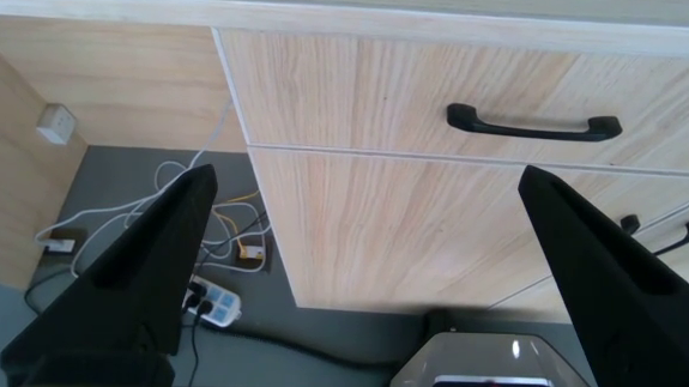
Relative to the camera, the spot at pixel 264,143 sits at a depth of 34.1 cm.
Subtracting the depth of the black drawer handle at 535,133 from that of the power strip at 210,306 gives 69.8 cm.
In the comparison between the spot at pixel 506,233 and the spot at pixel 654,65, the closer to the camera is the spot at pixel 654,65.
The camera is separated from the spot at pixel 525,29 by 22.4 cm.
